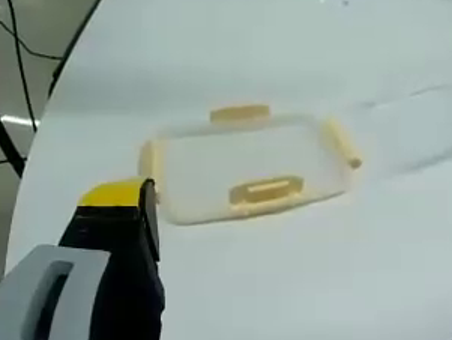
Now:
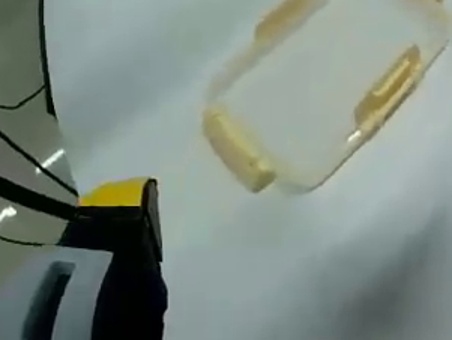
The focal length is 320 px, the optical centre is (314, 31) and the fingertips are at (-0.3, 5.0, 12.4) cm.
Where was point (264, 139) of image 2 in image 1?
[167, 176]
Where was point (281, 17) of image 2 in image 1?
[232, 116]
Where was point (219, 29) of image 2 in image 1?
[193, 102]
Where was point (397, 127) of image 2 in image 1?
[260, 224]
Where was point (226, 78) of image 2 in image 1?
[177, 132]
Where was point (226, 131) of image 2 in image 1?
[152, 157]
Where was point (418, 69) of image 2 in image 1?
[297, 197]
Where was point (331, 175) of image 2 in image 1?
[199, 223]
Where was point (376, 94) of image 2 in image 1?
[249, 189]
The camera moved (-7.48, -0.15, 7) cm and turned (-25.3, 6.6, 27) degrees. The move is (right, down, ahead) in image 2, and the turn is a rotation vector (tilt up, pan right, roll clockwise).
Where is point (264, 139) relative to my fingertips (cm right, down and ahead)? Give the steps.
Same point in image 1: (167, 176)
Lens distortion: too large to triangulate
Estimated depth ≈ 20.3 cm
Right of the camera ≈ -3.3 cm
Down from the camera ≈ 7.2 cm
From the fingertips = (right, down, depth) - fingertips = (-3.3, 7.2, 20.3) - (-0.3, 5.0, 12.4) = (-3.0, 2.2, 7.9) cm
Between the fingers? no
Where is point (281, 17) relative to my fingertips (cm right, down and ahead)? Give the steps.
Same point in image 1: (232, 116)
Lens distortion: small
Corrected for the turn = (232, 116) rotated by (25.3, -6.6, -27) degrees = (211, 14)
Disparity in x = 211 - 281 = -70 px
Pixels from centre = 211 - 314 = -103 px
Depth = (focal length * move right - pixels from centre * move ahead) / disparity = (320 * (-7.48) - (-103) * 7) / (-70) = (-2393.6 - (-721)) / (-70) = -1672.6 / (-70) = 23.9 cm
Right of the camera = (x - centre x) * depth / focal length = (281 - 314) * 23.9 / 320 = -2.5 cm
Down from the camera = (y - centre y) * depth / focal length = (17 - 31) * 23.9 / 320 = -1.0 cm
From the fingertips = (right, down, depth) - fingertips = (-2.5, -1.0, 23.9) - (-0.3, 5.0, 12.4) = (-2.2, -6.0, 11.5) cm
Between the fingers? no
